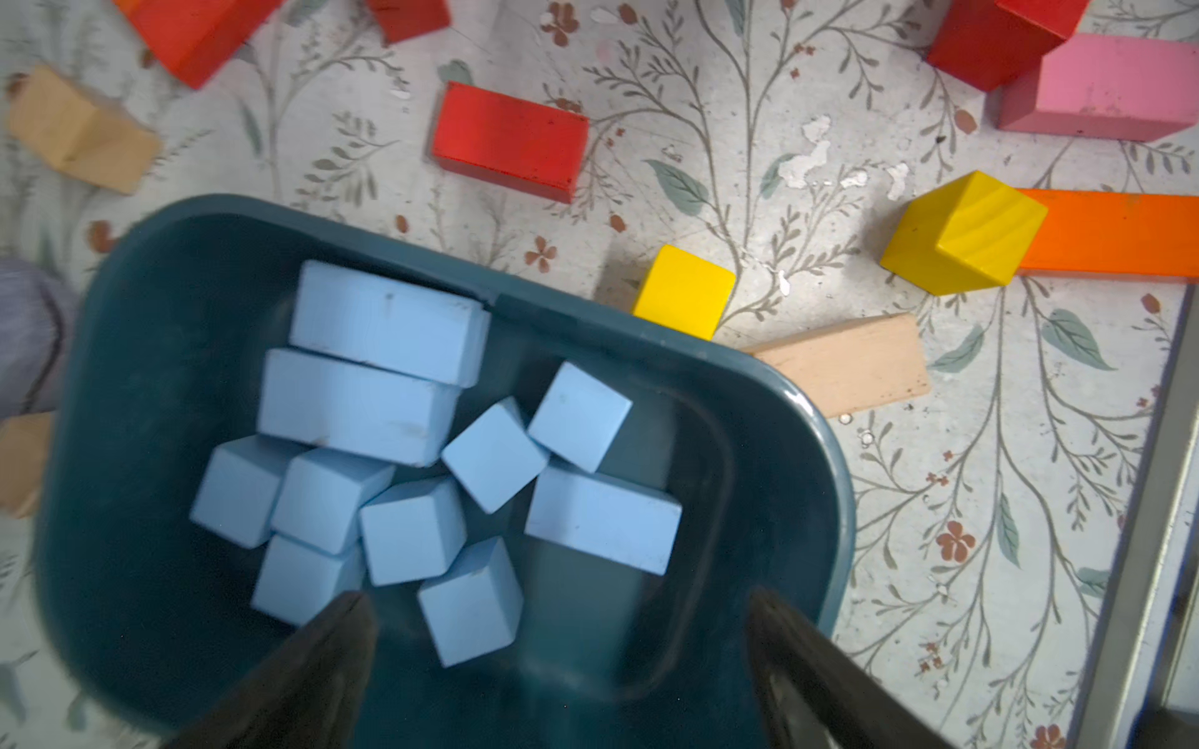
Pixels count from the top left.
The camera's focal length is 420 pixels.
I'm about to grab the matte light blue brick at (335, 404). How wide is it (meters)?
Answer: 0.030 m
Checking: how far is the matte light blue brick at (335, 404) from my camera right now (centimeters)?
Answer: 15.3 cm
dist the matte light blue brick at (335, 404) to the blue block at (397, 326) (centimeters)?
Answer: 3.7 cm
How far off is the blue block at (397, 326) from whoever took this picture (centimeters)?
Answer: 14.8 cm
